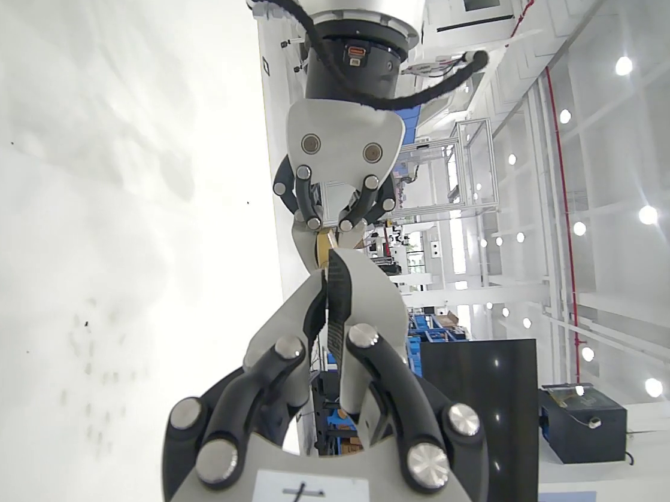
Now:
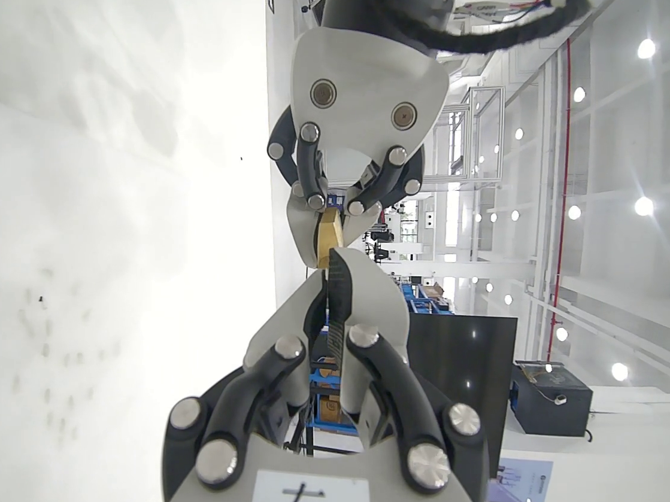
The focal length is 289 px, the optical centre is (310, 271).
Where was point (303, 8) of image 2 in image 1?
[295, 68]
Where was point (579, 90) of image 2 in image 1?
[564, 112]
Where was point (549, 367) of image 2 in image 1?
[580, 390]
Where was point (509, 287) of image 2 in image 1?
[526, 310]
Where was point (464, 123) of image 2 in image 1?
[455, 155]
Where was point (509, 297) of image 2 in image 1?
[527, 320]
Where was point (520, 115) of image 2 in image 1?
[510, 141]
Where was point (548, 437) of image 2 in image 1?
[587, 465]
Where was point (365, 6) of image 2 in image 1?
[334, 80]
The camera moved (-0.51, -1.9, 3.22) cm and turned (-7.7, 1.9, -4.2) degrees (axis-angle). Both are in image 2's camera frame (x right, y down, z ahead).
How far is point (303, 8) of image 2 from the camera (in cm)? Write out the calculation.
Same point in image 1: (295, 68)
Lens distortion: too large to triangulate
Estimated depth ≈ 273.4 cm
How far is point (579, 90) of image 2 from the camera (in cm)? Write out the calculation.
Same point in image 1: (564, 112)
Lens distortion: too large to triangulate
Estimated depth ≈ 413.0 cm
